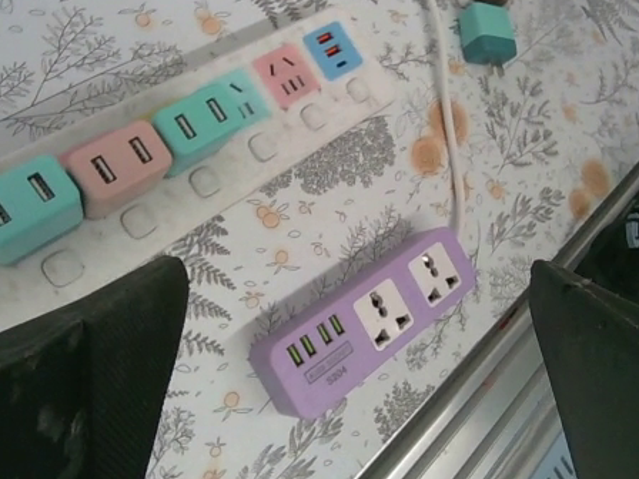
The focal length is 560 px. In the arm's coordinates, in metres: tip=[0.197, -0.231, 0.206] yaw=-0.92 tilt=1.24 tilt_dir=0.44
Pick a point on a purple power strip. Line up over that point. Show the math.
Purple power strip: at (364, 324)
Spot straight below the gripper: (183, 325)
Error right in the picture ≈ 0.101 m
Error up in the picture ≈ 0.004 m
Picture right, in the arm's axes = (cos(yaw), sin(yaw)) = (cos(-0.92), sin(-0.92)) = (0.606, -0.796)
Picture up, in the arm's axes = (-sin(yaw), cos(yaw)) = (0.796, 0.606)
Move = error right × picture right + error up × picture up = 0.101 × (0.606, -0.796) + 0.004 × (0.796, 0.606) = (0.064, -0.078) m
Target = tip + move = (0.197, -0.231) + (0.064, -0.078) = (0.261, -0.309) m
Distance to move = √(0.064² + (-0.078)²) = 0.101 m
Already lined up (within 0.02 m)? 0.101 ≥ 0.02, so no
